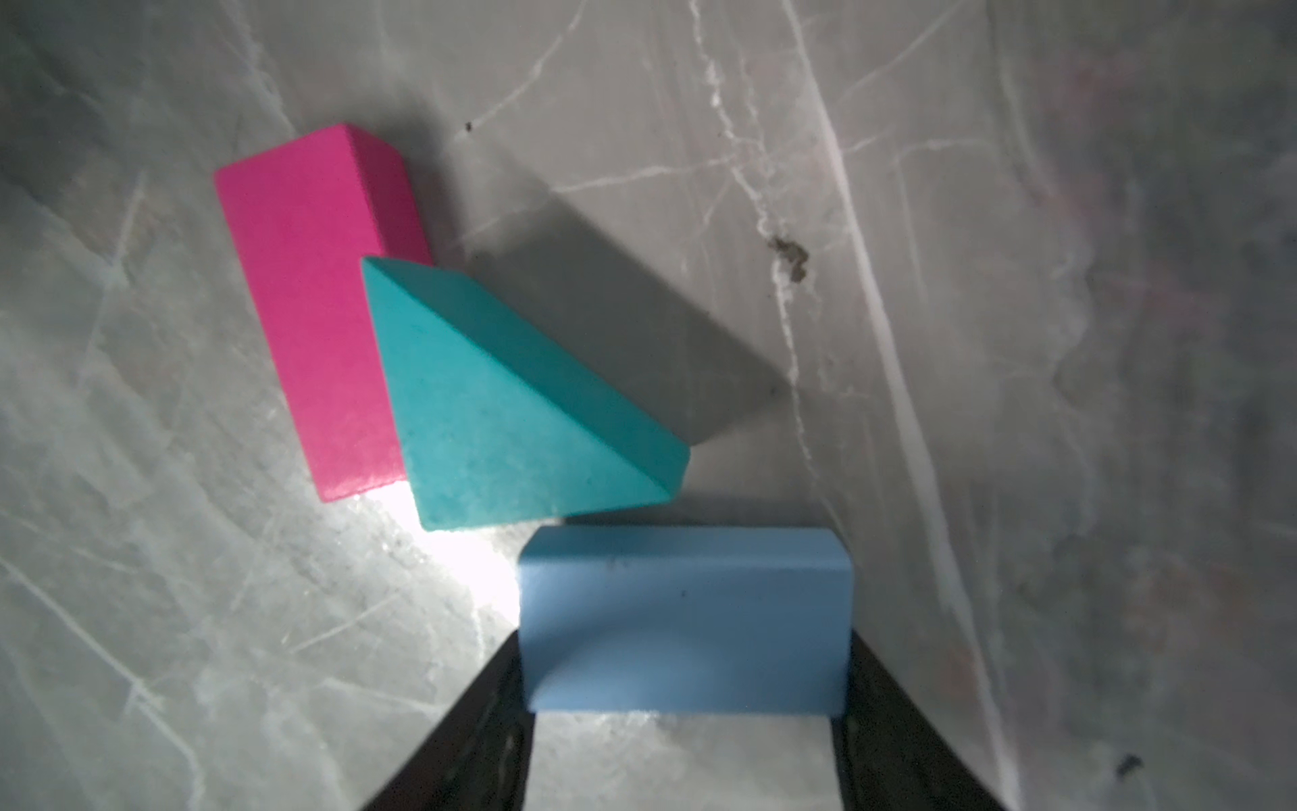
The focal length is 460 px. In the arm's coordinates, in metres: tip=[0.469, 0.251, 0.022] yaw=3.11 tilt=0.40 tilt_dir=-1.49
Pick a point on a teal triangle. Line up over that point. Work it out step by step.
Teal triangle: at (492, 422)
Where the gripper would land: (680, 662)
Offset right in the picture ~ -0.030 m
Offset up in the picture ~ 0.049 m
Picture right, in the arm's axes = (cos(yaw), sin(yaw)) = (cos(3.11), sin(3.11)) = (-1.000, 0.032)
Picture up, in the arm's axes = (-sin(yaw), cos(yaw)) = (-0.032, -1.000)
Move = offset right * picture right + offset up * picture up = -0.030 * (-1.000, 0.032) + 0.049 * (-0.032, -1.000) = (0.028, -0.050) m
Target = tip + move = (0.469, 0.251) + (0.028, -0.050) = (0.497, 0.201) m
Length of the move = sqrt(0.028**2 + (-0.050)**2) = 0.057 m
Lined up to begin with (within 0.02 m)? 0.057 >= 0.02, so no
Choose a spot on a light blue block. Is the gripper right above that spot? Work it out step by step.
Light blue block: at (680, 618)
Where the gripper would land: (680, 662)
Offset right in the picture ~ 0.000 m
Offset up in the picture ~ 0.015 m
Picture right, in the arm's axes = (cos(yaw), sin(yaw)) = (cos(3.11), sin(3.11)) = (-1.000, 0.032)
Picture up, in the arm's axes = (-sin(yaw), cos(yaw)) = (-0.032, -1.000)
Move = offset right * picture right + offset up * picture up = 0.000 * (-1.000, 0.032) + 0.015 * (-0.032, -1.000) = (0.000, -0.015) m
Target = tip + move = (0.469, 0.251) + (0.000, -0.015) = (0.469, 0.236) m
Length of the move = sqrt(0.000**2 + (-0.015)**2) = 0.015 m
Lined up (within 0.02 m)? 0.015 < 0.02, so yes
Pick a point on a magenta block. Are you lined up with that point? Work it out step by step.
Magenta block: at (310, 303)
Where the gripper would land: (680, 662)
Offset right in the picture ~ -0.067 m
Offset up in the picture ~ 0.067 m
Picture right, in the arm's axes = (cos(yaw), sin(yaw)) = (cos(3.11), sin(3.11)) = (-1.000, 0.032)
Picture up, in the arm's axes = (-sin(yaw), cos(yaw)) = (-0.032, -1.000)
Move = offset right * picture right + offset up * picture up = -0.067 * (-1.000, 0.032) + 0.067 * (-0.032, -1.000) = (0.065, -0.069) m
Target = tip + move = (0.469, 0.251) + (0.065, -0.069) = (0.534, 0.182) m
Length of the move = sqrt(0.065**2 + (-0.069)**2) = 0.095 m
Lined up (within 0.02 m)? 0.095 >= 0.02, so no
